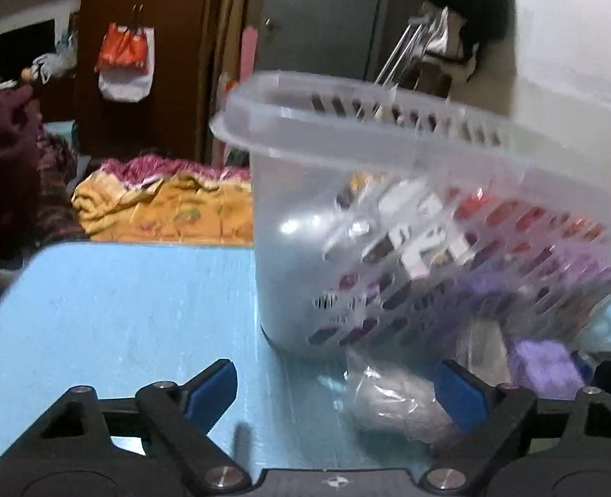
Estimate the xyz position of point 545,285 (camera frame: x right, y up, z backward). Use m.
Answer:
(0.132, -0.018, -0.177)

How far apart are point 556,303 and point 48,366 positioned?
0.294 m

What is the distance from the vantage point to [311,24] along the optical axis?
2142 millimetres

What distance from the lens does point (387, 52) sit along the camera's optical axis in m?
2.210

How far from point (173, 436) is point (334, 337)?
4.92 inches

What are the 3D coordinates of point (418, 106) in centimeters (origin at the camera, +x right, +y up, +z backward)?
(9.0, 11.9, -28.5)

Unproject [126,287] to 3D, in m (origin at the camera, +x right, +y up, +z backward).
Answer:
(-0.120, -0.024, -0.230)

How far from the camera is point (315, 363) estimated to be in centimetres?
19.7

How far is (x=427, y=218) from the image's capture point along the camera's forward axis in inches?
5.87

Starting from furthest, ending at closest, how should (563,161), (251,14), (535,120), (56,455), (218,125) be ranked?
(251,14) → (535,120) → (563,161) → (218,125) → (56,455)

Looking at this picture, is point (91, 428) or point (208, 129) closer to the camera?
point (91, 428)

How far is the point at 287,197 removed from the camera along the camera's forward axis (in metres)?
0.148

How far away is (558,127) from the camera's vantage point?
80.2cm

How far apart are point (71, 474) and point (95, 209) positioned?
0.995 metres

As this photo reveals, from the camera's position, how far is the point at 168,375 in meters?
0.176

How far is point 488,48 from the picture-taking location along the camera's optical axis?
3.499 feet

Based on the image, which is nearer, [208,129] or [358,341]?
[358,341]

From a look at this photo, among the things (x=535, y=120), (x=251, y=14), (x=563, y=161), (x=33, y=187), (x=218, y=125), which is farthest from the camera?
(x=251, y=14)

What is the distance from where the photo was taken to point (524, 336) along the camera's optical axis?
0.634 feet

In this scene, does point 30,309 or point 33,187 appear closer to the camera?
point 30,309

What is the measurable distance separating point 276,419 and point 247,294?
95 mm

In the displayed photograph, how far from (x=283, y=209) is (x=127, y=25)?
87.60 inches

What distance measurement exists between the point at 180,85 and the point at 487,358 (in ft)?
7.186
